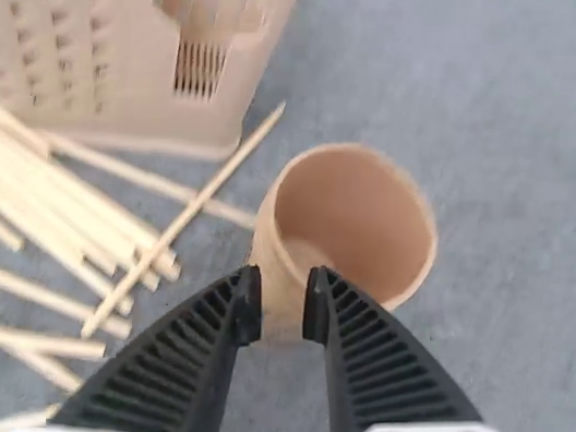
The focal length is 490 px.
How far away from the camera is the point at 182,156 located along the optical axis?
1.031 ft

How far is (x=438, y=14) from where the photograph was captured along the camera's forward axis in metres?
0.455

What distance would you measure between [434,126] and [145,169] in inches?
9.10

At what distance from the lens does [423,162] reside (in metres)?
0.376

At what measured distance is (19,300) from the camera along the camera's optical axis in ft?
0.830

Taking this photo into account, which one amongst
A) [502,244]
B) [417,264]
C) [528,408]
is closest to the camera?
[417,264]

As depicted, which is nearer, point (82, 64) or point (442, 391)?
point (442, 391)

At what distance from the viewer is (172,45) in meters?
0.229

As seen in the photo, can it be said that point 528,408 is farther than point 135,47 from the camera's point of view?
Yes

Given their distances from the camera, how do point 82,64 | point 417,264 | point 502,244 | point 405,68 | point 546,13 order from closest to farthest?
point 417,264 < point 82,64 < point 502,244 < point 405,68 < point 546,13

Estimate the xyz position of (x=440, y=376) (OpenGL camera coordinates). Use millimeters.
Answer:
(28, -30, -91)

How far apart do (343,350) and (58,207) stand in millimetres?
221

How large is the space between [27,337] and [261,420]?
12.3 cm

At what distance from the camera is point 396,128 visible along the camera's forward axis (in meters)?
0.382

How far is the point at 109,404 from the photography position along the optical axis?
0.085m

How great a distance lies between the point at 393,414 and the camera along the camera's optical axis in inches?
3.30

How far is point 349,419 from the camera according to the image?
83mm

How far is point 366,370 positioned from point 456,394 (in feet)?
0.055

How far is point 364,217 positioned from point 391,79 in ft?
0.637

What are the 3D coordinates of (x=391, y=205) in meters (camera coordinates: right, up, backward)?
(0.049, 0.005, -0.234)

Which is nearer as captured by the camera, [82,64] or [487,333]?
[82,64]

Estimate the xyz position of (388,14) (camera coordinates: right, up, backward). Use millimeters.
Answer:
(90, 180, -433)
